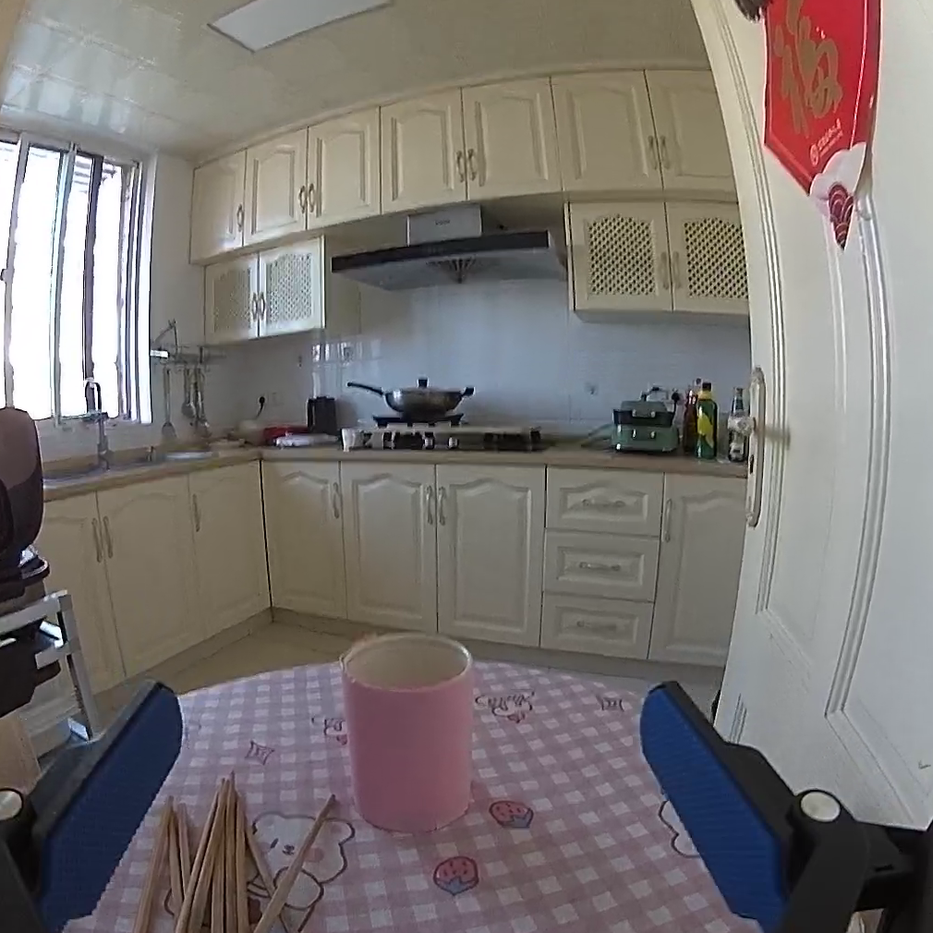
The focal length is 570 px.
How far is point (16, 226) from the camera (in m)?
1.68
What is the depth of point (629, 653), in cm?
184.9
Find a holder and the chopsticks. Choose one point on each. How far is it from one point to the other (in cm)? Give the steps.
Holder: at (409, 735), depth ≈ 29.6 cm
Chopsticks: at (218, 929), depth ≈ 22.4 cm
Offset across the image ≈ 13.3 cm
Depth offset = 29.6 - 22.4 = 7.2 cm
Straight-line distance = sqrt(offset across the image^2 + depth offset^2) = sqrt(13.3^2 + 7.2^2) = 15.1 cm
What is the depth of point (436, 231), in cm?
201.3
